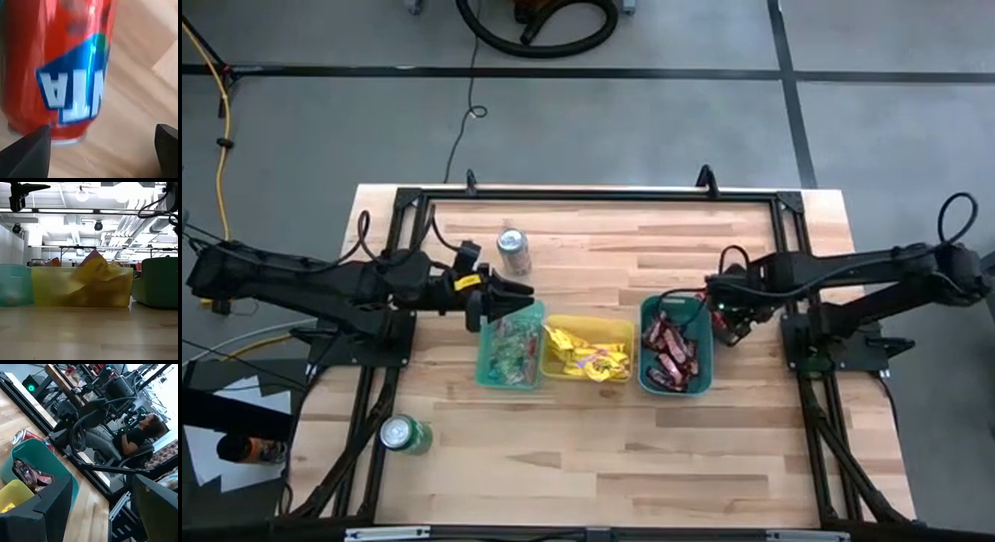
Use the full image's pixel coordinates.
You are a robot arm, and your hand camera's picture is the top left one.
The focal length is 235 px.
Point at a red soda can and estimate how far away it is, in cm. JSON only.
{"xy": [58, 50], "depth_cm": 11.7}
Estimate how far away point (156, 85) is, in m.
0.199
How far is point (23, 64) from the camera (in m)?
0.122
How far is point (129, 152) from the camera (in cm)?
21.2
